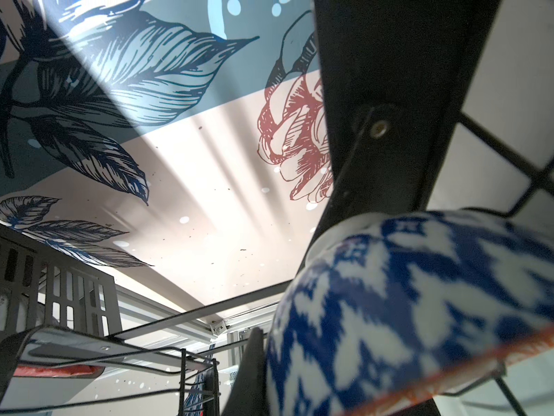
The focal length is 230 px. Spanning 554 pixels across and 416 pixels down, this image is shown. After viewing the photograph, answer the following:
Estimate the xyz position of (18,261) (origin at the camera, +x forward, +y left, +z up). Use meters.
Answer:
(0.211, 0.240, -0.047)

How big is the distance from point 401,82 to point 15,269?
1.032 ft

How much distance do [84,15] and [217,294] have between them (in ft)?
1.648

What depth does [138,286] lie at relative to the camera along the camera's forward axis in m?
0.452

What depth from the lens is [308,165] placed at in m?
0.301

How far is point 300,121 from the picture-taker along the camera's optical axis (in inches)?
9.92

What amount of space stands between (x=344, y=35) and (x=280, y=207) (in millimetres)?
299

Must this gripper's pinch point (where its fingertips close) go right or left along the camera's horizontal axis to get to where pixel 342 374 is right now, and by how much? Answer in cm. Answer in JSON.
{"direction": "right", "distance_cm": 1.6}

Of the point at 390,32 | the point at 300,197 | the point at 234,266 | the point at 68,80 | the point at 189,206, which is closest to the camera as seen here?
the point at 390,32

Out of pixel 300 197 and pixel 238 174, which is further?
pixel 300 197

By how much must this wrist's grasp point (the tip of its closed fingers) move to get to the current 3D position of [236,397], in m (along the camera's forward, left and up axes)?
(-0.034, 0.007, 0.003)

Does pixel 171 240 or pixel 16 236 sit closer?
pixel 16 236

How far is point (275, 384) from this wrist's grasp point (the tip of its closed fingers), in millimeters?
35

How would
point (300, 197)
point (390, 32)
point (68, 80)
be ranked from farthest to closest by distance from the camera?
point (300, 197)
point (68, 80)
point (390, 32)

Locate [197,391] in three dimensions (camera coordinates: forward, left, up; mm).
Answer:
(247, 85, -182)

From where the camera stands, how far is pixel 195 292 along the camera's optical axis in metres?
0.518

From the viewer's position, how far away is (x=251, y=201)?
335mm

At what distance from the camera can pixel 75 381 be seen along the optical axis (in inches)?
8.71

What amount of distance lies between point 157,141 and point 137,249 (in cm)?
20.5

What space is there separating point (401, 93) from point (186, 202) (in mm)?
291

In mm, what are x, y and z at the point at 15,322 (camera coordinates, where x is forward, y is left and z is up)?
(179, 205, -84)

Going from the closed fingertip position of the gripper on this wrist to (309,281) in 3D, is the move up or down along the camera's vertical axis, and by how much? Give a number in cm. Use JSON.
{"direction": "up", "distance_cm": 3.0}

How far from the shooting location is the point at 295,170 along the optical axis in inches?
12.06

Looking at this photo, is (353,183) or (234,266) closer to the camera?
(353,183)

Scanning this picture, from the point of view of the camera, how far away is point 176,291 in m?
0.496

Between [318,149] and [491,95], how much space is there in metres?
0.217

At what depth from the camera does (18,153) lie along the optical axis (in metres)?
0.221
